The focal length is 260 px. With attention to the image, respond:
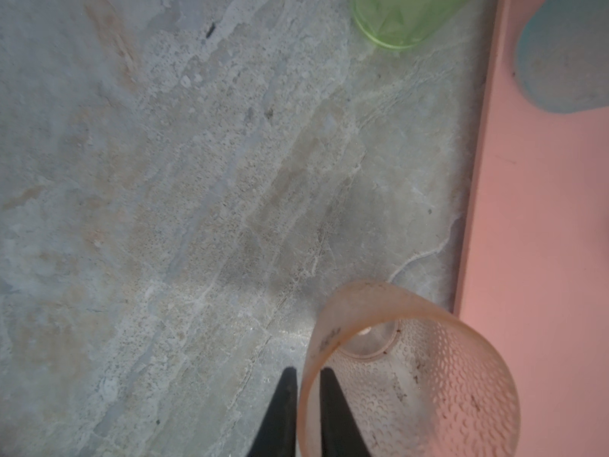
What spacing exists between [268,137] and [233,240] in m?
0.063

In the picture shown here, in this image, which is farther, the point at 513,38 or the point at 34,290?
the point at 34,290

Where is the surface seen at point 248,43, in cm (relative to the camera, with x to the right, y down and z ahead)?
(-3.2, -9.9, 15.1)

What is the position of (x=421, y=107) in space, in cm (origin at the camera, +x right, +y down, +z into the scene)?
(6.9, -6.6, 15.0)

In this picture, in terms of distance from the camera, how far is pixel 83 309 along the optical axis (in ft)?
0.547

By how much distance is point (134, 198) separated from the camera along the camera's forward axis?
6.30 inches

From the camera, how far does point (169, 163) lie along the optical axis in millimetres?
158

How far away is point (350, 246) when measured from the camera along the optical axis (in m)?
0.158

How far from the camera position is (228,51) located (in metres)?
0.152

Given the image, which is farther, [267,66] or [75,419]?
[75,419]

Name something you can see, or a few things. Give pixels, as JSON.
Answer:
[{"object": "orange tumbler", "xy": [425, 376]}]

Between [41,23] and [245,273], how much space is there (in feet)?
0.586

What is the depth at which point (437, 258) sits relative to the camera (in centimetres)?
15.6

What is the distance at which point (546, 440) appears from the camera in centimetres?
15.9

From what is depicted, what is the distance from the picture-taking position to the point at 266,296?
6.38 inches

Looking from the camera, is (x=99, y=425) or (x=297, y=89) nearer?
(x=297, y=89)

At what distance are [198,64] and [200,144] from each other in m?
0.042

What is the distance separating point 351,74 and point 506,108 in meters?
0.090
